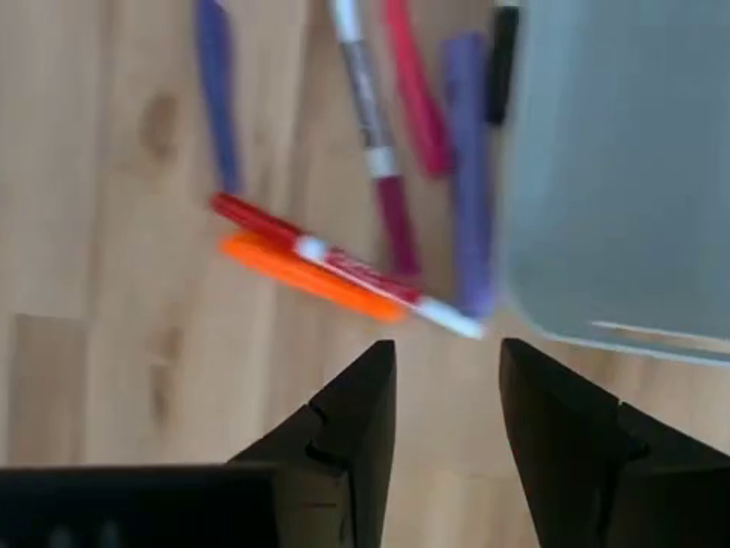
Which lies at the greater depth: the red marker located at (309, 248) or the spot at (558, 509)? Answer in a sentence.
I think the red marker located at (309, 248).
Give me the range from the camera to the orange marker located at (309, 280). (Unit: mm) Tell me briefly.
Somewhere near 224 millimetres.
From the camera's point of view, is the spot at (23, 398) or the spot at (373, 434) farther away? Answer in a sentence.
The spot at (23, 398) lies farther out.
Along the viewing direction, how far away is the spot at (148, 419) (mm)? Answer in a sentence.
It's roughly 251 millimetres from the lens.
